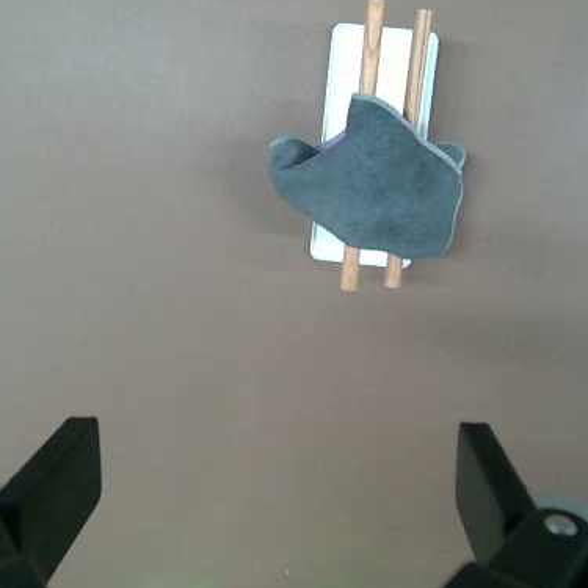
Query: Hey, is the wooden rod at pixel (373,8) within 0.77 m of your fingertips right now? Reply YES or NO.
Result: YES
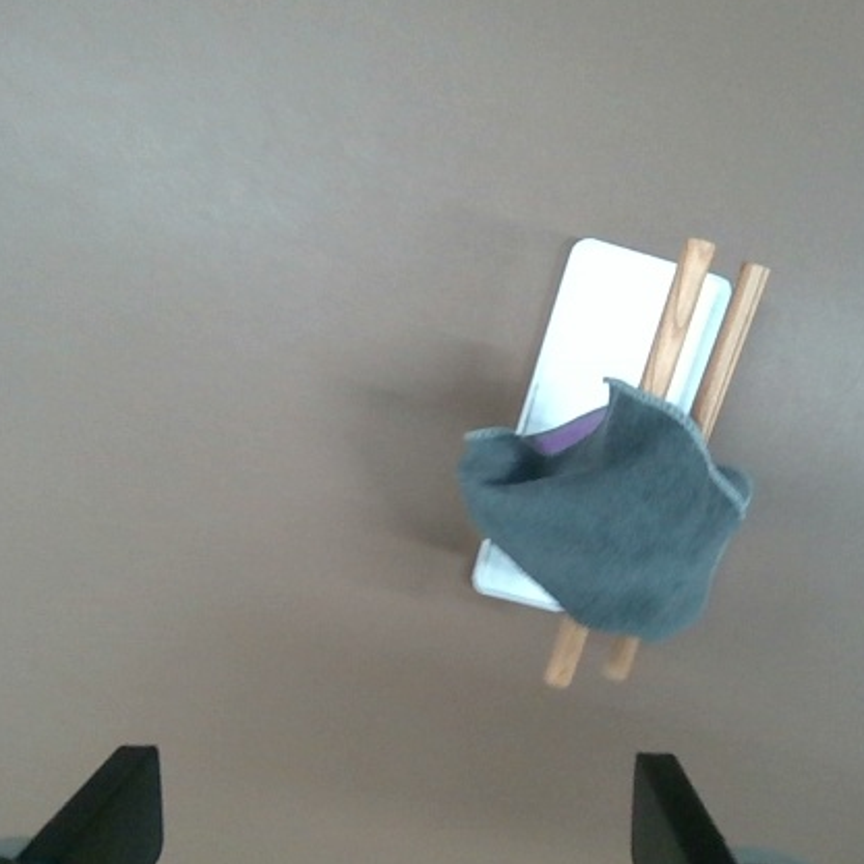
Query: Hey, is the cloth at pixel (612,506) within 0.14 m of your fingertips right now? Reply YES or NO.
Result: NO
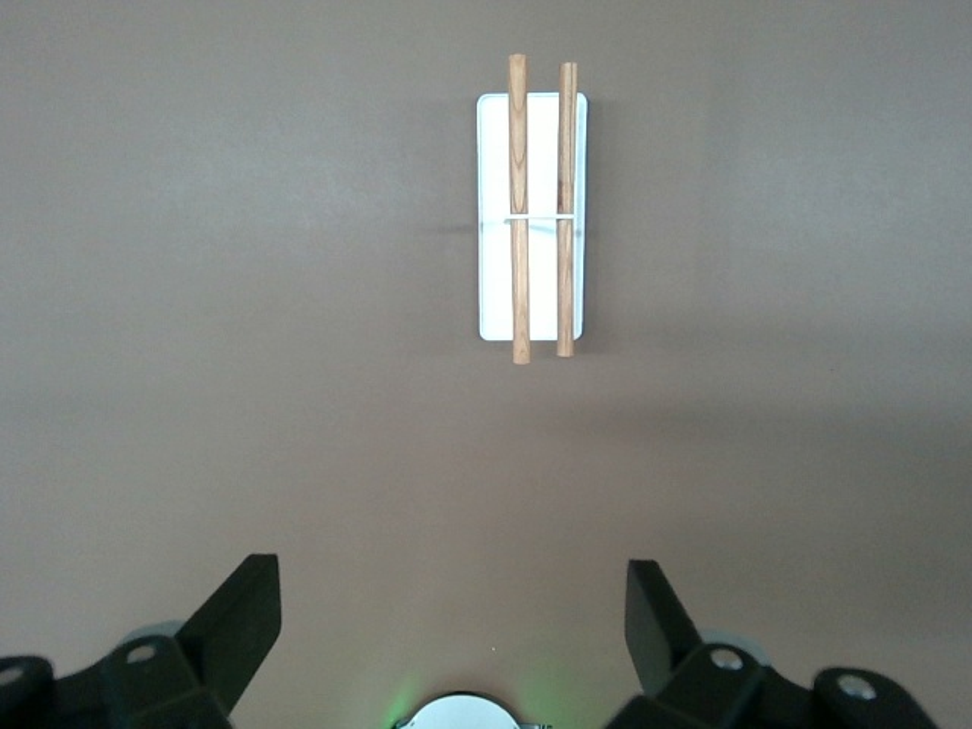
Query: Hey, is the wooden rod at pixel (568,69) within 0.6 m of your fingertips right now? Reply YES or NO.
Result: YES
